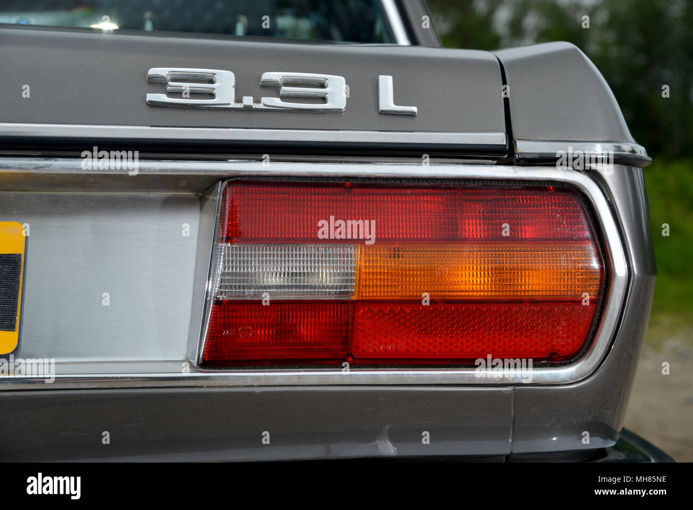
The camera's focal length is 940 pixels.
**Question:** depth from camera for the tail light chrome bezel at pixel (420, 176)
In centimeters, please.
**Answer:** 77.7 centimeters, roughly.

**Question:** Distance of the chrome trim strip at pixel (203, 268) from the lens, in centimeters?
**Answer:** I'd say 77.0 centimeters.

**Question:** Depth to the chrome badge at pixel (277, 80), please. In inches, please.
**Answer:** Its depth is about 30.2 inches.

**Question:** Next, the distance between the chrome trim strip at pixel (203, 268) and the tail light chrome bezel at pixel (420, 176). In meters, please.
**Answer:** It's about 0.194 meters.

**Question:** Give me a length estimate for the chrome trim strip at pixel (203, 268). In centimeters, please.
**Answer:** close to 14.7 centimeters

